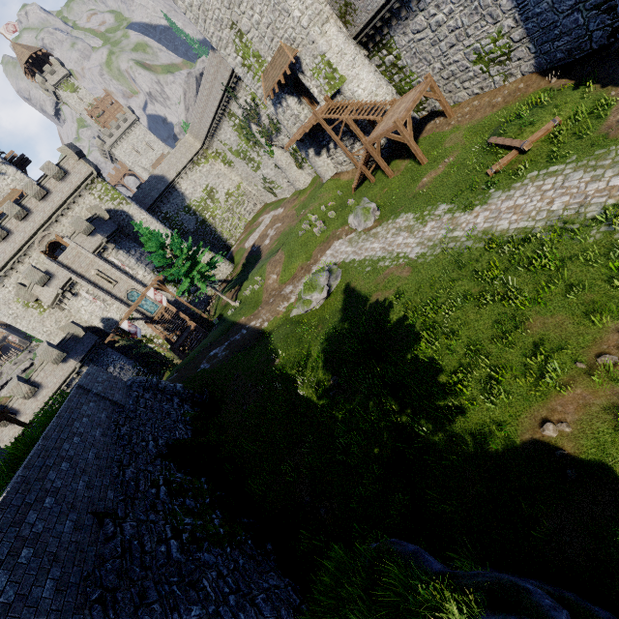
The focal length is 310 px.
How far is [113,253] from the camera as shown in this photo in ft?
119

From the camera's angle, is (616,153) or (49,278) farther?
(49,278)

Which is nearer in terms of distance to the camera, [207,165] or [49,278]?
[49,278]

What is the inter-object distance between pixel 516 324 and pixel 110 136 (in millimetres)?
91589

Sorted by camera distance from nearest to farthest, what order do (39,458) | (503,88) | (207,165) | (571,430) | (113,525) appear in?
(571,430), (113,525), (39,458), (503,88), (207,165)

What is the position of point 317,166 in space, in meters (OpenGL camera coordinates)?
(0.84, 14.55, -31.56)

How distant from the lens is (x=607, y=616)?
4852 mm

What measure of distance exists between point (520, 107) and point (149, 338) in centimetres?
3755

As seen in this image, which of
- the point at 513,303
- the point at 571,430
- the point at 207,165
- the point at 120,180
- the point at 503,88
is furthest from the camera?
the point at 120,180

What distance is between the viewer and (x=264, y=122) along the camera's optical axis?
36.2m

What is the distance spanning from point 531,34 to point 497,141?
534cm

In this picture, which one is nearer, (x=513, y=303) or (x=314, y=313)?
(x=513, y=303)

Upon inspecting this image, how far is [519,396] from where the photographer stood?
7922mm

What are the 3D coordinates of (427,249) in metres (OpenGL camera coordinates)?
(5.51, 2.84, -14.52)

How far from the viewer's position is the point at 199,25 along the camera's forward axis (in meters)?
25.5

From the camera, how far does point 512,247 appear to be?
10.9m

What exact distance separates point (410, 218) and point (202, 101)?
35612mm

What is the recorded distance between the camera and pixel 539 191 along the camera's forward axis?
11547 millimetres

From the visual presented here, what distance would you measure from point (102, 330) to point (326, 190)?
107ft

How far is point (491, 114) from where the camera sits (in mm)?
17172

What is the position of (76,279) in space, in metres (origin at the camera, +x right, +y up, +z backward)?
(-25.76, 3.37, -34.28)

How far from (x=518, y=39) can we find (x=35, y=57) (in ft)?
334

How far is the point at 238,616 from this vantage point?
6.41 m
